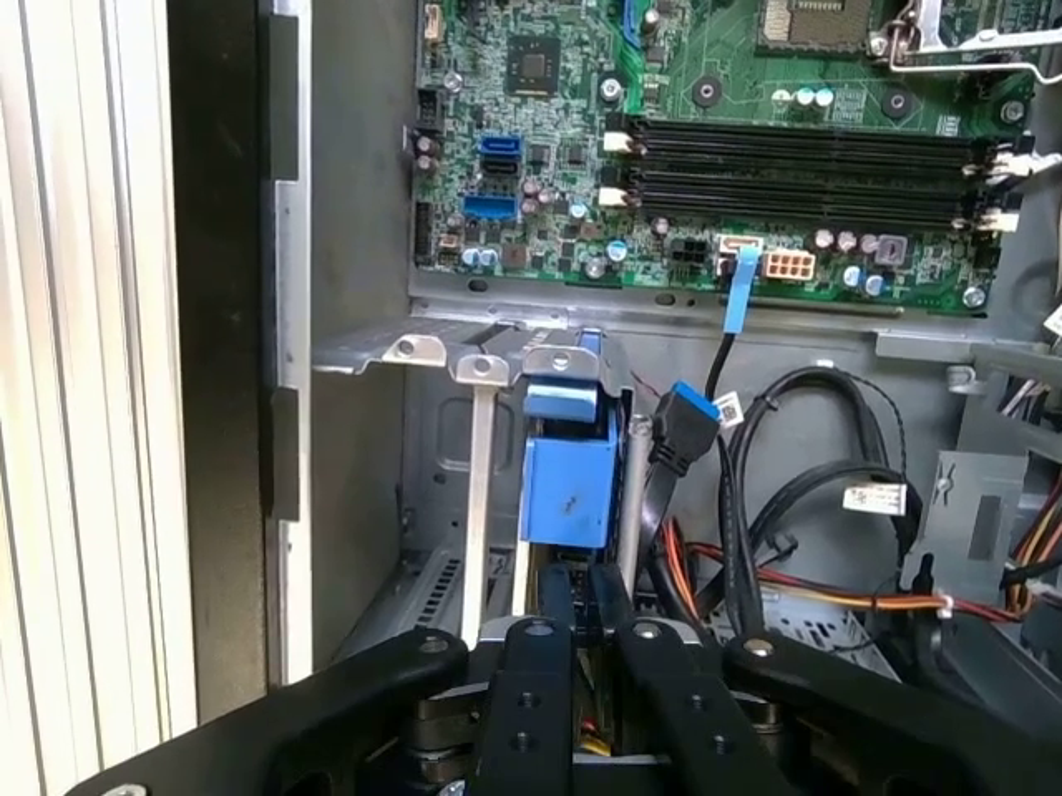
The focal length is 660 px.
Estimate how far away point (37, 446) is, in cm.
35.7
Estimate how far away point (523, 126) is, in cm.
27.8
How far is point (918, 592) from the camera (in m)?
0.256
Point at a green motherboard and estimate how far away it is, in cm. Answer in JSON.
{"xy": [757, 123], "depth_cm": 26.8}
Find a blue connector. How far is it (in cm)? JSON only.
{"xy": [495, 208], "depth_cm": 28.4}
